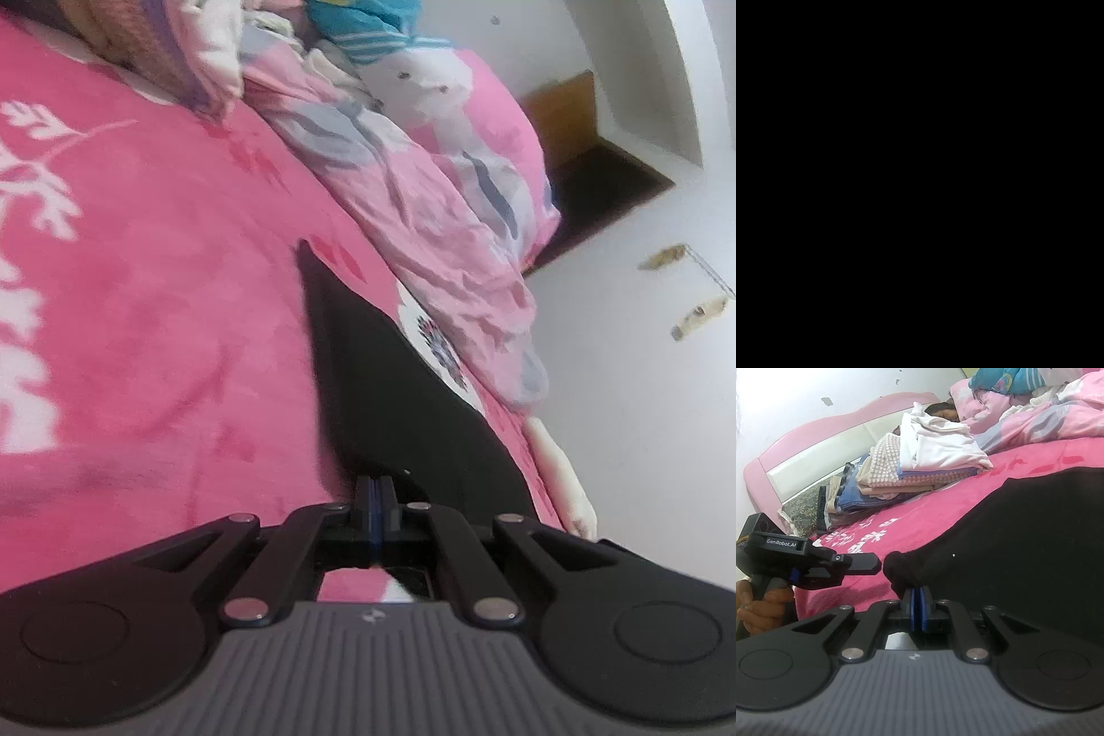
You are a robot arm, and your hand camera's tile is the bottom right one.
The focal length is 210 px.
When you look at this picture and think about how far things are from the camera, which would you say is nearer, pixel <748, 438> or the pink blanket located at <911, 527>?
The pink blanket located at <911, 527> sits closer.
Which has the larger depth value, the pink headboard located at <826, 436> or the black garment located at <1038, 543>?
Looks like the pink headboard.
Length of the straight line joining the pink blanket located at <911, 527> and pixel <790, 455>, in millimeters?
Looks like 970 mm.
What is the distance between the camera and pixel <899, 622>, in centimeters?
It's roughly 9.2 cm from the lens.
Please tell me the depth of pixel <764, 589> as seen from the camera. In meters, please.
Depth: 0.197 m.
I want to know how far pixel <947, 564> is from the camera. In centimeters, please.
The depth is 18.8 cm.
